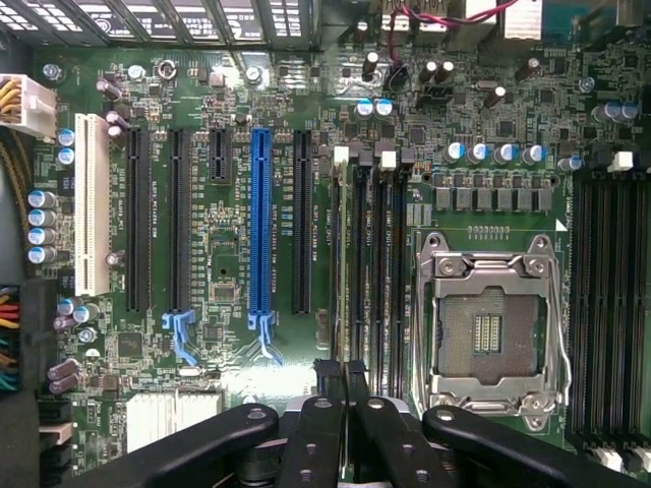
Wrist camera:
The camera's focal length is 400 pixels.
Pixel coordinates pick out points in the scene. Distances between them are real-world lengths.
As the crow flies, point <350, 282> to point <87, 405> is 14.9 cm.
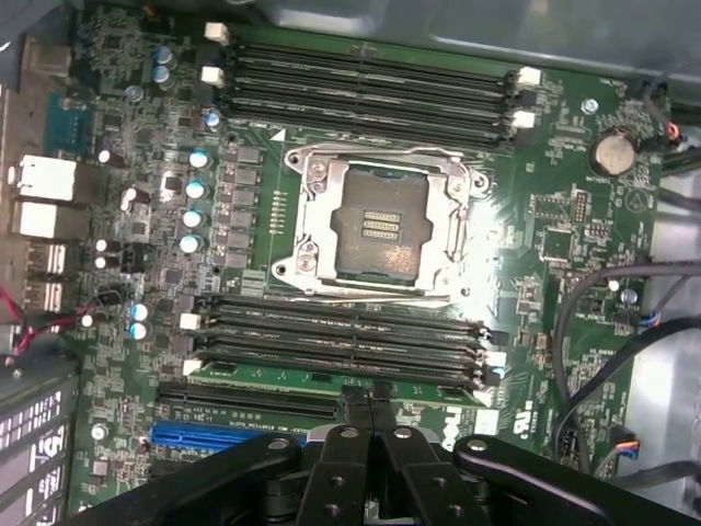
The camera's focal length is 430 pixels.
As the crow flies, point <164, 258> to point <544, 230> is 19.6 cm.
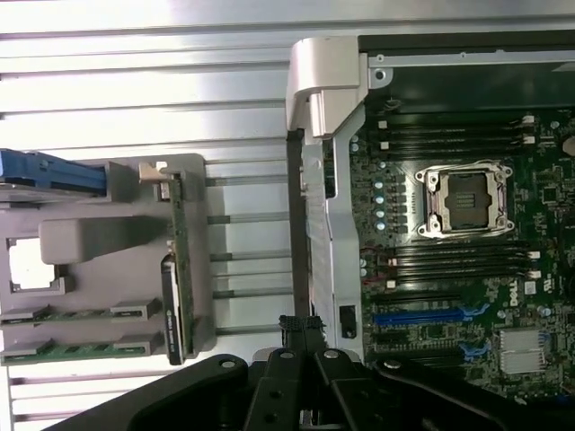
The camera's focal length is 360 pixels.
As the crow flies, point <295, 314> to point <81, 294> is 22.2 cm.
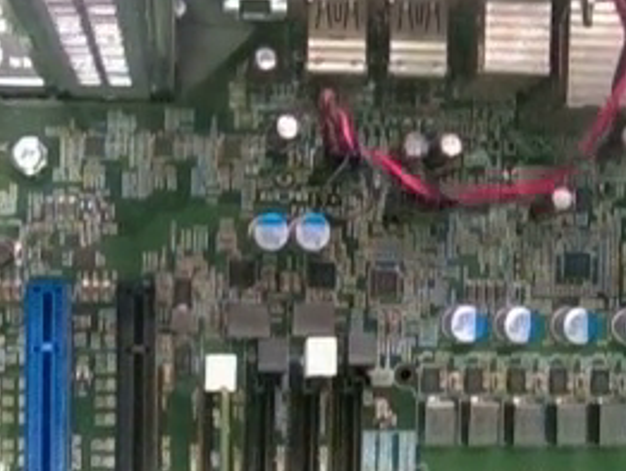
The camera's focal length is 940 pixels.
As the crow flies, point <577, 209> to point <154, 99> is 10.4 cm.
